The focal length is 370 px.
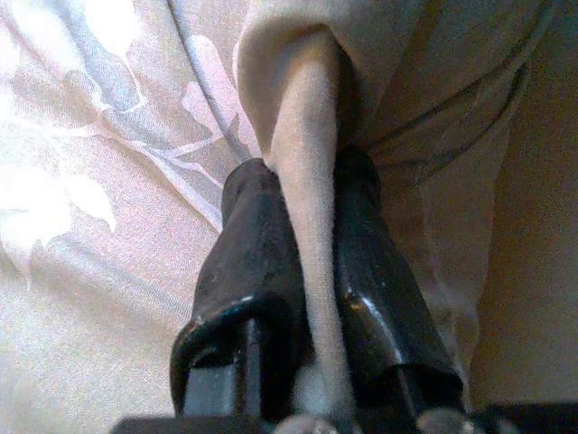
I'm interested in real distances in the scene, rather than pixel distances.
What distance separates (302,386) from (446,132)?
3.02 inches

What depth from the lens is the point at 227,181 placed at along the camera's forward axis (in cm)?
7.8

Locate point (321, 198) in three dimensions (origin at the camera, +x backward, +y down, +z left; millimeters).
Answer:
(-61, -3, -6)

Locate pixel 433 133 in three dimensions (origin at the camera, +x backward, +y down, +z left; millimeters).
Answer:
(-98, -22, -39)

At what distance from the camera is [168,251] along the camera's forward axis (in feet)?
0.31

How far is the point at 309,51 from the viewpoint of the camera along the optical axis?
0.06 m

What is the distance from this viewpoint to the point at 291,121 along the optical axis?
6.4cm

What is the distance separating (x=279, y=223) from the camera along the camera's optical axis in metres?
0.06

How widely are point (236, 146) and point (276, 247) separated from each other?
4.7 cm

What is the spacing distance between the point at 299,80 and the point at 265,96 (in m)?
0.01

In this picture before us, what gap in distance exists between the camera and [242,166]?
75 mm

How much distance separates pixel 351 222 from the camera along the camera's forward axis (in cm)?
6.1

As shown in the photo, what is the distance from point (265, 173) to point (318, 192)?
1.3 centimetres

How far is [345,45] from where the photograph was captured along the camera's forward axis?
2.51 inches

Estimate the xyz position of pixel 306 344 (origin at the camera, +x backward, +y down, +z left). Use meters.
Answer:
(-0.058, 0.021, -0.003)

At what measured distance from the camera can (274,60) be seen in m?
0.07
